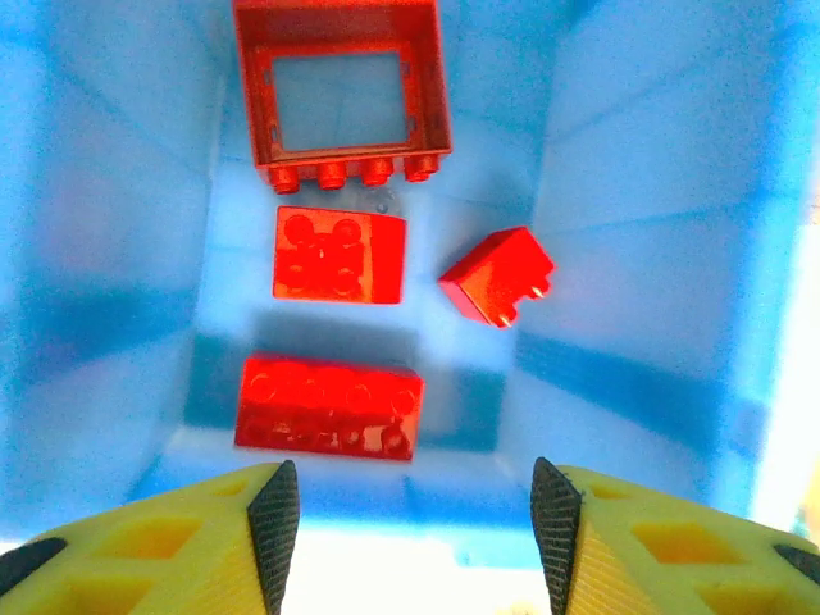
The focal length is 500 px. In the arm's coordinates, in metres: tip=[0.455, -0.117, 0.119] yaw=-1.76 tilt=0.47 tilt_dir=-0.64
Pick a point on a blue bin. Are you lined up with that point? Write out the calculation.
Blue bin: at (642, 131)
Where the gripper would land: (367, 392)
Offset right in the picture ≈ 0.076 m
Offset up in the picture ≈ 0.083 m
Picture right, in the arm's axes = (cos(yaw), sin(yaw)) = (cos(-1.76), sin(-1.76)) = (-0.188, -0.982)
Picture up, in the arm's axes = (-sin(yaw), cos(yaw)) = (0.982, -0.188)
Move = offset right × picture right + offset up × picture up = 0.076 × (-0.188, -0.982) + 0.083 × (0.982, -0.188) = (0.067, -0.090) m
New position = tip + move = (0.455, -0.117) + (0.067, -0.090) = (0.522, -0.207) m
Distance to move = √(0.067² + (-0.090)²) = 0.112 m
Lined up (within 0.02 m)? 0.112 ≥ 0.02, so no
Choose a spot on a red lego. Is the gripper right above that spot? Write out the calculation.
Red lego: at (311, 406)
Where the gripper would land: (367, 392)
Offset right in the picture ≈ -0.020 m
Offset up in the picture ≈ -0.004 m
Picture right, in the arm's axes = (cos(yaw), sin(yaw)) = (cos(-1.76), sin(-1.76)) = (-0.188, -0.982)
Picture up, in the arm's axes = (-sin(yaw), cos(yaw)) = (0.982, -0.188)
Move = offset right × picture right + offset up × picture up = -0.020 × (-0.188, -0.982) + (-0.004) × (0.982, -0.188) = (0.000, 0.020) m
New position = tip + move = (0.455, -0.117) + (0.000, 0.020) = (0.455, -0.097) m
Distance to move = √(0.000² + 0.020²) = 0.02000 m
Lined up (within 0.02 m)? 0.02000 ≥ 0.02, so no
